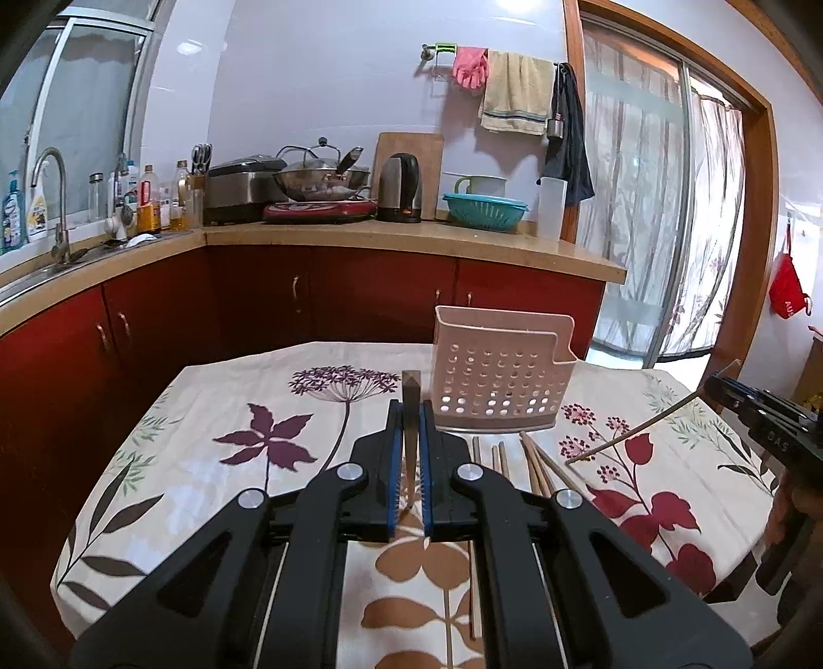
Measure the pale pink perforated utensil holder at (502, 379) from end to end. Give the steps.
Actual size ≈ 16.1 cm
Edge pixels: (499, 434), (508, 310)
Size in the image = √((508 − 499)² + (434 − 310)²) = 124 px
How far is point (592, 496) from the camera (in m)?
0.283
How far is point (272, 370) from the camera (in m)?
0.489
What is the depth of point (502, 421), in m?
0.387
